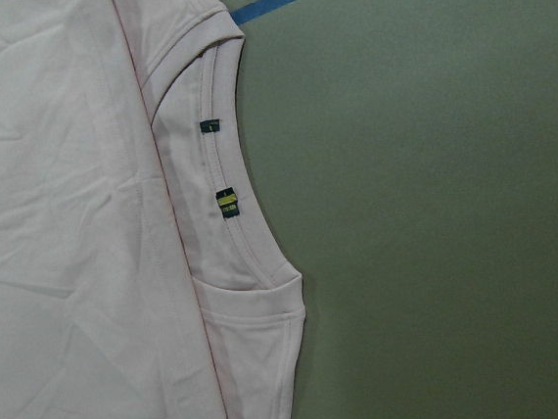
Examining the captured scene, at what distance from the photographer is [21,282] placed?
12.92 inches

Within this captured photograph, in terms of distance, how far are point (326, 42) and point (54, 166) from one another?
206 millimetres

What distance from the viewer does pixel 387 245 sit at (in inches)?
10.20

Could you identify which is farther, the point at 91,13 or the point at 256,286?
the point at 91,13

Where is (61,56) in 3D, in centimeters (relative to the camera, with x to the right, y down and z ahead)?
(-15.4, -10.8, 32.1)

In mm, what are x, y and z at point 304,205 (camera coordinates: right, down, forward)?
(16, -3, 273)

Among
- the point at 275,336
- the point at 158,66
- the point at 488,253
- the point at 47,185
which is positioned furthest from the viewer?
the point at 47,185

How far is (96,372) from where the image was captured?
1.016 ft

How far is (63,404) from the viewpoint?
317mm

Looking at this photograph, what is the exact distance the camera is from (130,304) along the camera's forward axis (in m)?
0.303

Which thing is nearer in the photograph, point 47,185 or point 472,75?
point 472,75

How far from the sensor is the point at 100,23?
310 mm

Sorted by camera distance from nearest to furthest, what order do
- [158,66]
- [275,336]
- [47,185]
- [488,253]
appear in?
[488,253] < [275,336] < [158,66] < [47,185]

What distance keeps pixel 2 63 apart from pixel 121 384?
0.249m

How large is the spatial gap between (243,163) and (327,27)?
0.096 m

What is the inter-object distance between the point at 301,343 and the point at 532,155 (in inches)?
6.57

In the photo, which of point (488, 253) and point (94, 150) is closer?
point (488, 253)

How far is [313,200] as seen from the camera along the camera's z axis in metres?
0.271

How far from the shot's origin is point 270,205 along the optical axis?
0.278 m

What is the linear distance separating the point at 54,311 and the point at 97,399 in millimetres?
68

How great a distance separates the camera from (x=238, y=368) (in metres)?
0.283

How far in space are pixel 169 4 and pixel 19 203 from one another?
0.177 m

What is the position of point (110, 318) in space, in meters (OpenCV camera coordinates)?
(-0.114, 0.074, 0.308)
